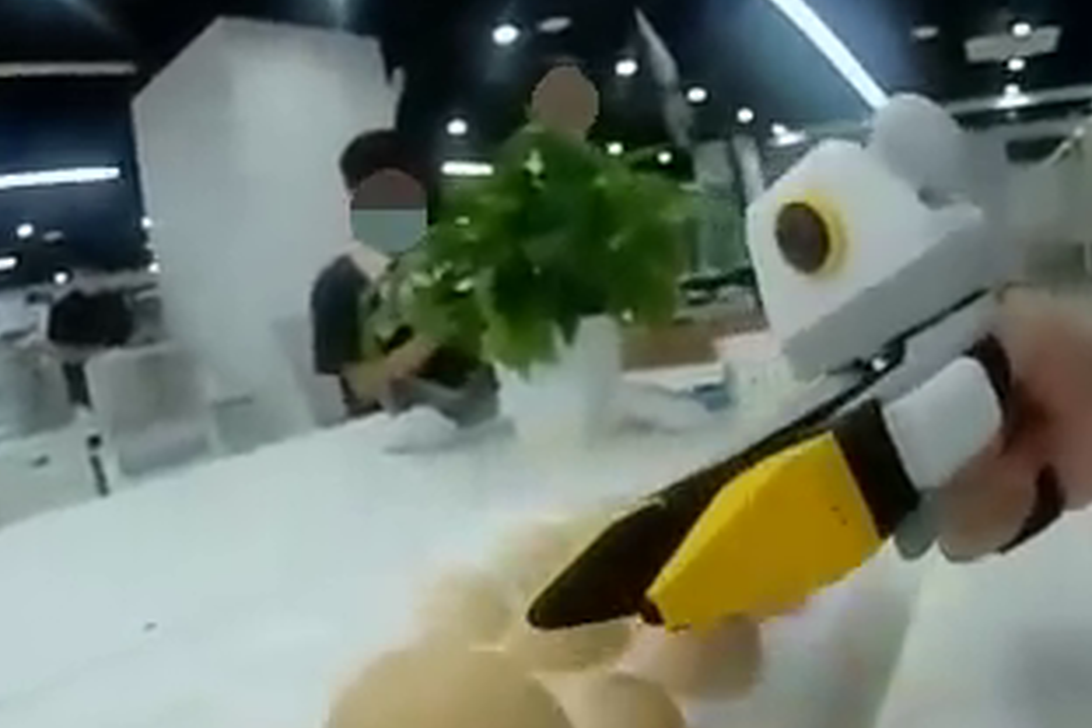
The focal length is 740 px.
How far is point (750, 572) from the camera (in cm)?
12.6
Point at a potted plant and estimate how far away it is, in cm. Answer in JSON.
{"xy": [558, 250], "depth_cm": 68.4}
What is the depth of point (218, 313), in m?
3.575
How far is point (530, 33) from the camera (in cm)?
414.9
